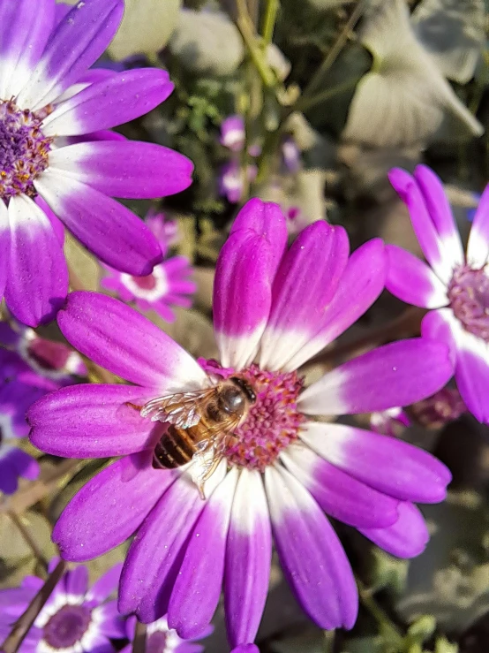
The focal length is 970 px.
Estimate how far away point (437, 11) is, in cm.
14.3
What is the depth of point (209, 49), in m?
0.138
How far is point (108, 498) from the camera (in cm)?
8.8
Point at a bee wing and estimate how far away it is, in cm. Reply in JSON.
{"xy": [177, 407], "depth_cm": 9.1}
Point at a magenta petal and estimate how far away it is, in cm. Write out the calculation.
Pixel: (203, 565)
Edges: (182, 637), (233, 467)
Apparent size = √((233 - 182)² + (637 - 467)²) = 177 px
True size ≈ 1.7 cm
Distance = focal length × true size / apparent size = 970 × 1.7 / 177 = 9.3 cm
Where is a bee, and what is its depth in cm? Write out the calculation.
Pixel: (199, 425)
Edges: (153, 466), (247, 382)
Apparent size = √((247 - 153)² + (466 - 382)²) = 126 px
True size ≈ 1.2 cm
Distance = focal length × true size / apparent size = 970 × 1.2 / 126 = 9.2 cm
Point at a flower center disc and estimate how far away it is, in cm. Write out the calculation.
Pixel: (267, 419)
Edges: (249, 468), (283, 373)
Apparent size = √((283 - 249)² + (468 - 373)²) = 101 px
True size ≈ 1.1 cm
Distance = focal length × true size / apparent size = 970 × 1.1 / 101 = 10.6 cm
